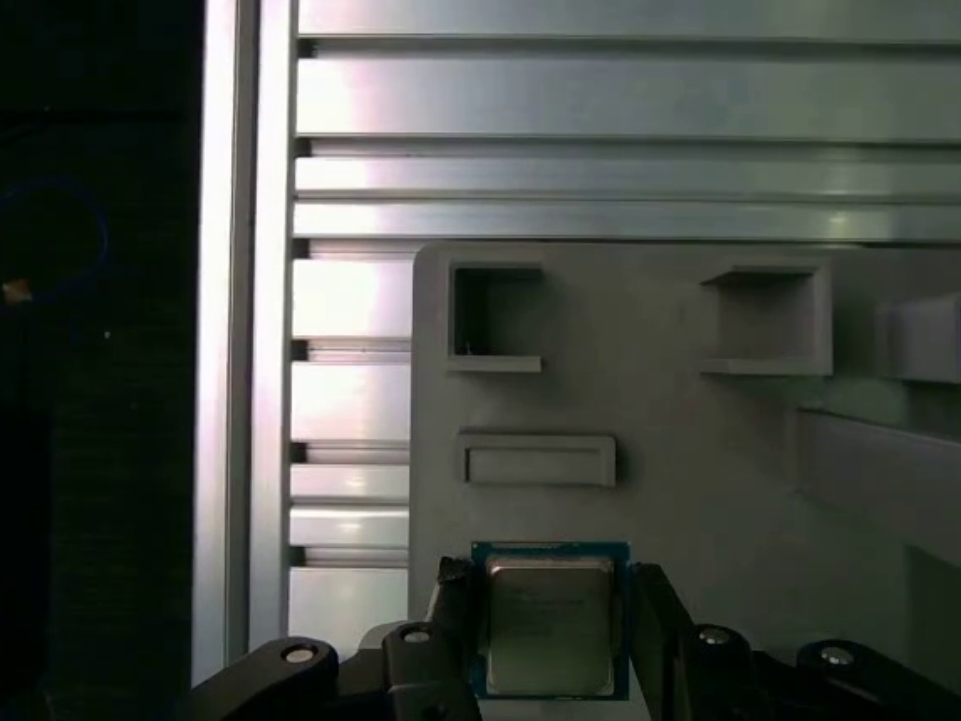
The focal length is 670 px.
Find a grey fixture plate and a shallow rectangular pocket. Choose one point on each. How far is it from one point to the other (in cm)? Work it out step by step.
Grey fixture plate: at (683, 418), depth ≈ 25.0 cm
Shallow rectangular pocket: at (537, 456), depth ≈ 24.1 cm
Gap in the image plane ≈ 5.7 cm
Depth gap = 25.0 − 24.1 = 0.9 cm
Total distance = √(gap in the image plane² + depth gap²) = √(5.7² + 0.9²) = 5.8 cm
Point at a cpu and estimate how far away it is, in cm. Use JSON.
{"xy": [552, 621], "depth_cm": 15.0}
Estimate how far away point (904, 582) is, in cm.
24.8
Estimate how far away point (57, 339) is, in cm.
111.7
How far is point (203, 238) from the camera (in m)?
0.26
